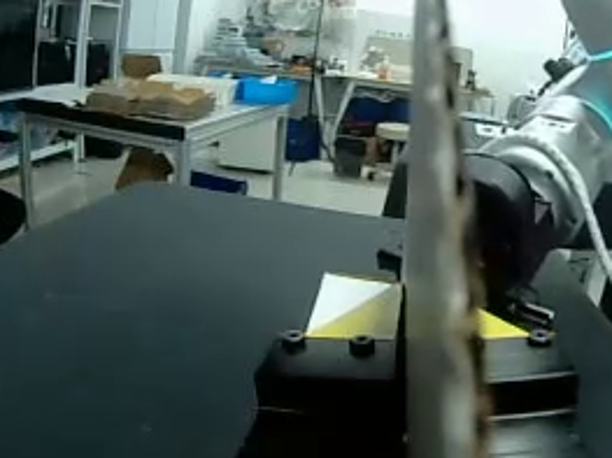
The depth of the point at (x=140, y=1) is 3.54 metres.
The point at (x=91, y=154) sits 3.61 metres from the camera.
The point at (x=373, y=43) appears at a camera distance of 4.44 metres.
The point at (x=559, y=161) lies at a distance from the point at (x=266, y=340) of about 0.30 metres.
The depth of the point at (x=329, y=177) is 3.79 metres.
In this image, the depth of the point at (x=82, y=319) is roughly 0.43 metres.
